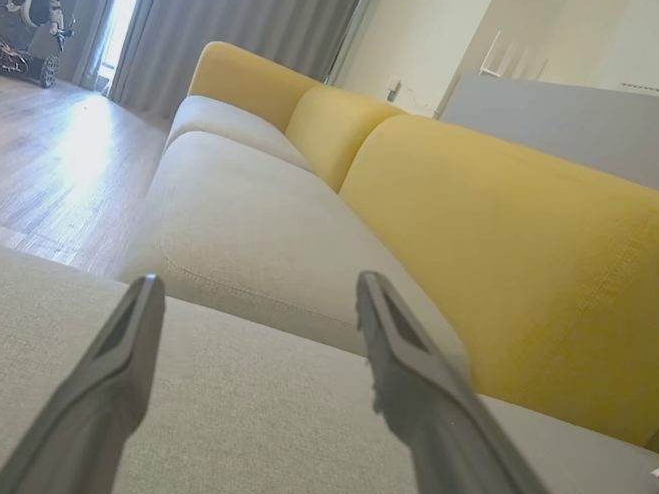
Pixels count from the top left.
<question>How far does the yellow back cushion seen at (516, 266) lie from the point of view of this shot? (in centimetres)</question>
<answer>87.4 cm.</answer>
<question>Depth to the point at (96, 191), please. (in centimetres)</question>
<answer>168.0 cm.</answer>
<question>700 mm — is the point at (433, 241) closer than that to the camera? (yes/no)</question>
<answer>No.</answer>
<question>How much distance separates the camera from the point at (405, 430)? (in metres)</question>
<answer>0.082 m.</answer>
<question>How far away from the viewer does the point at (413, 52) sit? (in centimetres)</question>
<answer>240.8 cm.</answer>
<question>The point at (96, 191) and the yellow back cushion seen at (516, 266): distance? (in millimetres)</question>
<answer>1431 mm.</answer>
